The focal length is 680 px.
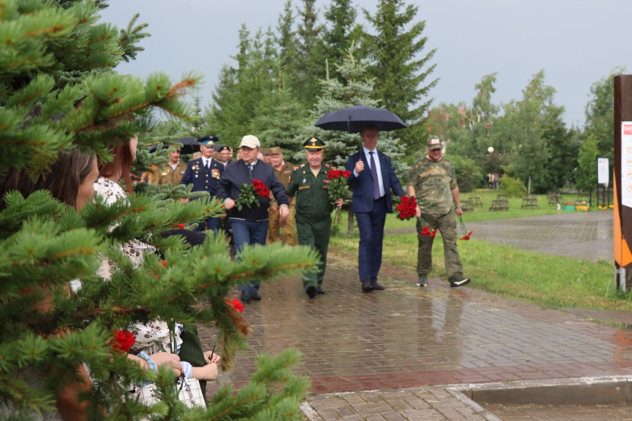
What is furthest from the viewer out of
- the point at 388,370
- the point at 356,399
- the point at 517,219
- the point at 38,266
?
the point at 517,219

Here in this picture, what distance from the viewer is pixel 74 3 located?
1.23m

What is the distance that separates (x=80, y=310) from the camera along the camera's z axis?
1.38 m

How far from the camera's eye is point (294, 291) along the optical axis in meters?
10.3

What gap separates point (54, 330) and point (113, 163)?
2.95ft

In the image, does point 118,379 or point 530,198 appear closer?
point 118,379

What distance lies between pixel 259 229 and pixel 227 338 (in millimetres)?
8365

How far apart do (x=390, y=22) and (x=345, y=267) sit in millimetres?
19352

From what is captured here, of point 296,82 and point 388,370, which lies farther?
point 296,82

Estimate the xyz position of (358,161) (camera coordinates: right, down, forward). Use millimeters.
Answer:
(640, -749, 10291)

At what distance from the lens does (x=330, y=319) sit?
822 centimetres

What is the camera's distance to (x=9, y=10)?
3.55ft

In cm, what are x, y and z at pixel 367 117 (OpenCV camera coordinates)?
(86, -153, 1122)

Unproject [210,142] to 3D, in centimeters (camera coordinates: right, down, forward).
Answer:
(-226, -146, 1445)

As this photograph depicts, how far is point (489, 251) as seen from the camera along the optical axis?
1498 centimetres

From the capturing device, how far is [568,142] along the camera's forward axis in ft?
180

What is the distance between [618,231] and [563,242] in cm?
852

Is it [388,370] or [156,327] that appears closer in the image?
[156,327]

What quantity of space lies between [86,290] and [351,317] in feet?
23.3

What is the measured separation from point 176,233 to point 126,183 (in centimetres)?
49

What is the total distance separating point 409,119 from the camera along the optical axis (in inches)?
1203

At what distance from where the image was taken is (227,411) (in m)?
1.47

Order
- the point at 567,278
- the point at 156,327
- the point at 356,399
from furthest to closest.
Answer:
1. the point at 567,278
2. the point at 356,399
3. the point at 156,327
